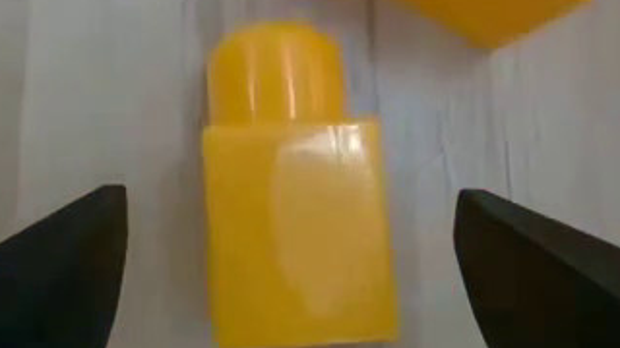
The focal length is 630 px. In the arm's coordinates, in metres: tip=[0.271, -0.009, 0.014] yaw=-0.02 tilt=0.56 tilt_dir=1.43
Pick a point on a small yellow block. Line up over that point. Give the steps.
Small yellow block: pixel (297, 209)
Going straight down, the gripper lands at: (297, 213)
Error right in the picture ~ 0.000 m
Error up in the picture ~ 0.001 m
Picture right, in the arm's axes = (cos(yaw), sin(yaw)) = (cos(-0.02), sin(-0.02)) = (1.000, -0.020)
Picture up, in the arm's axes = (-sin(yaw), cos(yaw)) = (0.020, 1.000)
Move = error right * picture right + error up * picture up = 0.000 * (1.000, -0.020) + 0.001 * (0.020, 1.000) = (0.000, 0.001) m
Target = tip + move = (0.271, -0.009) + (0.000, 0.001) = (0.271, -0.008) m
Distance to move = sqrt(0.000**2 + 0.001**2) = 0.001 m
Already lined up (within 0.02 m)? 0.001 < 0.02, so yes
